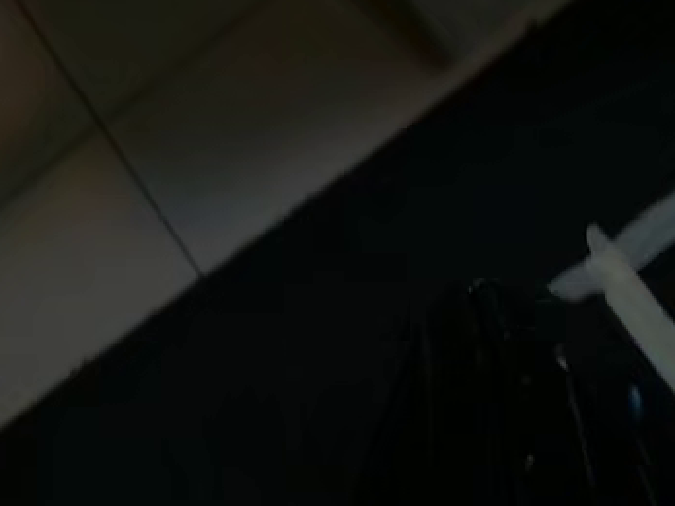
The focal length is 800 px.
Camera-to-spot at pixel (170, 154) range, in inches?
24.7
Does the spot at pixel (197, 108) fall at a range of less than 50 inches from the camera? Return a boolean.
true
Calculate the distance from the spot at pixel (82, 471) to the spot at pixel (197, 108). [inches]
11.2
I need the actual distance from the spot at pixel (49, 195) to the spot at pixel (170, 154), not the on-screen one. [inches]
4.1
How far back from the lens is the spot at pixel (201, 55), in inches?
24.5
Is the distance from the camera to the spot at pixel (49, 195) smaller than the distance from the camera to the spot at pixel (598, 298)? Return a boolean.
false
Camera distance of the spot at pixel (82, 471), in inches?
24.5
Find the distance between the spot at pixel (428, 213) and the camera. [inches]
22.7
